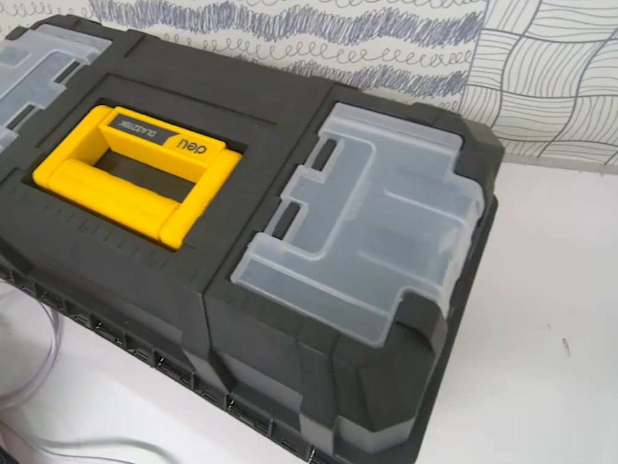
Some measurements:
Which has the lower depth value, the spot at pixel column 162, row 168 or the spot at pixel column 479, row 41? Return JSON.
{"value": "spot at pixel column 162, row 168"}
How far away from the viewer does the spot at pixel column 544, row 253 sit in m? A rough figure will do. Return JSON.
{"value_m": 0.41}
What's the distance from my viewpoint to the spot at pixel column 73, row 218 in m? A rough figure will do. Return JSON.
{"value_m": 0.23}
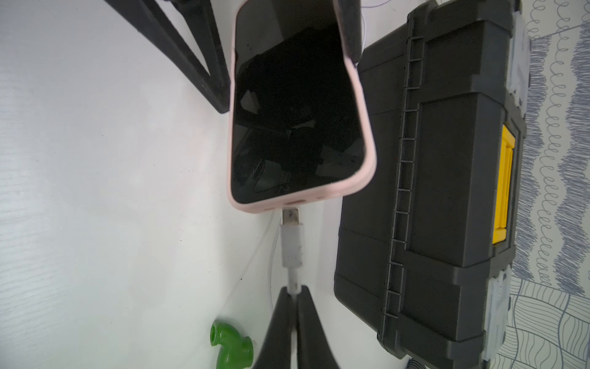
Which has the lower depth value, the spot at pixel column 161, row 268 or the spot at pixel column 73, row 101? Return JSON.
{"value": "spot at pixel column 73, row 101"}
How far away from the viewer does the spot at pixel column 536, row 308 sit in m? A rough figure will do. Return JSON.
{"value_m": 0.40}
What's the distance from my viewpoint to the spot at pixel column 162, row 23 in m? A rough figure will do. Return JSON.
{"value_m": 0.10}
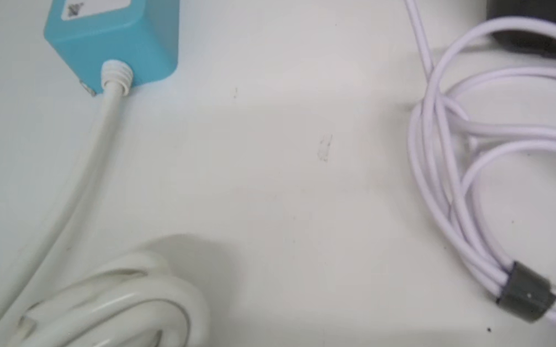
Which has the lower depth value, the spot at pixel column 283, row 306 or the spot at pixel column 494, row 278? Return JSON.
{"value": "spot at pixel column 494, row 278"}
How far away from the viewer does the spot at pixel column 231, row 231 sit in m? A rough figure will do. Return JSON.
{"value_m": 0.15}
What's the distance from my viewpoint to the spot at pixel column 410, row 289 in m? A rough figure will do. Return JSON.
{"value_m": 0.12}
